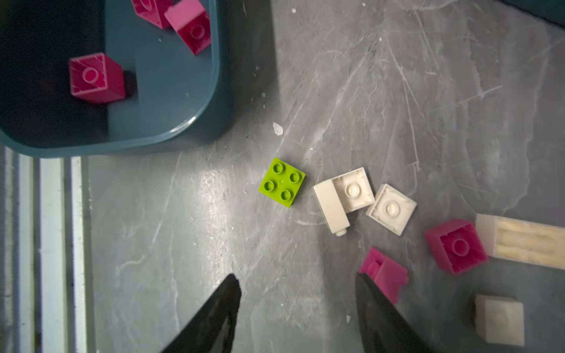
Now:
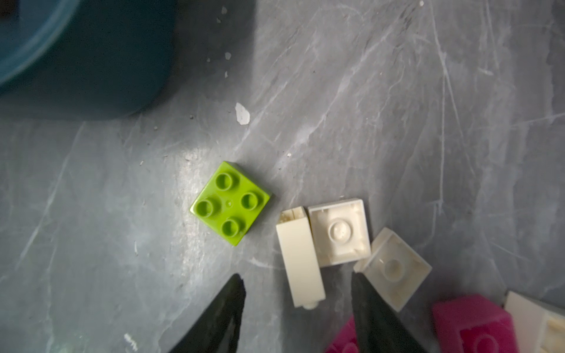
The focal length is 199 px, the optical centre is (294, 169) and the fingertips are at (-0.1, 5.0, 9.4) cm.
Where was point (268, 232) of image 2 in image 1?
[306, 201]
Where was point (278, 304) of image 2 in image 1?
[319, 248]
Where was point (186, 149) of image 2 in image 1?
[246, 157]
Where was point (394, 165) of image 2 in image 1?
[381, 143]
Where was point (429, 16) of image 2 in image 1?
[386, 46]
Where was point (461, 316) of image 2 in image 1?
[440, 229]
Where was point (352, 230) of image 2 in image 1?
[361, 189]
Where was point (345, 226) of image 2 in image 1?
[355, 187]
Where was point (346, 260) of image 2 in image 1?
[360, 207]
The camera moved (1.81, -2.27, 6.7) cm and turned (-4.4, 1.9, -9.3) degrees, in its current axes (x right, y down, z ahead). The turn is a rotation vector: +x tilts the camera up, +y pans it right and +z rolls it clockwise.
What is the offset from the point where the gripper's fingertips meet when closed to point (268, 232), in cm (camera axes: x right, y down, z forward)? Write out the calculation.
Same point in image 1: (306, 201)
Lens distortion: small
Without the rotation = (306, 201) rotated by (4.4, -1.9, 9.3) degrees = (295, 186)
Shift in y = 186 - 232 = -46 px
Pixels from centre = 186 - 169 = 17 px
Depth = (focal length * move down - pixels from centre * move ahead) / shift = (199 * (-2.27) - 17 * 6.7) / (-46) = (-451.73 - 113.9) / (-46) = -565.63 / (-46) = 12.3 cm
Right of the camera ~ -1.6 cm
Down from the camera ~ 3.6 cm
From the fingertips = (right, down, depth) - fingertips = (-1.6, 3.6, 12.3) - (-0.1, 5.0, 9.4) = (-1.5, -1.4, 2.9) cm
Is that point where the fingertips would close? no
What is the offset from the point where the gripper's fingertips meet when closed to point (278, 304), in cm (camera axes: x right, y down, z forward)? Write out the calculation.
Same point in image 1: (319, 248)
Lens distortion: small
Without the rotation = (319, 248) rotated by (4.4, -1.9, 9.3) degrees = (300, 233)
Shift in y = 233 - 304 = -71 px
Pixels from centre = 233 - 169 = 64 px
Depth = (focal length * move down - pixels from centre * move ahead) / shift = (199 * (-2.27) - 64 * 6.7) / (-71) = (-451.73 - 428.8) / (-71) = -880.53 / (-71) = 12.4 cm
Right of the camera ~ -1.1 cm
Down from the camera ~ 7.9 cm
From the fingertips = (right, down, depth) - fingertips = (-1.1, 7.9, 12.4) - (-0.1, 5.0, 9.4) = (-1.0, 2.9, 3.0) cm
Is that point where the fingertips would close? no
